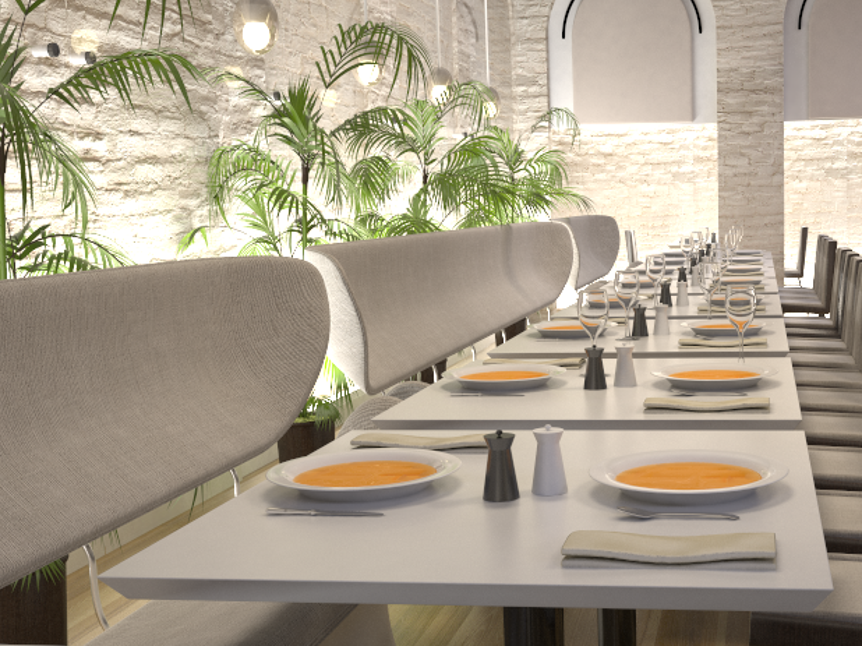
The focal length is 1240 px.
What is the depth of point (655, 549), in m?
1.621
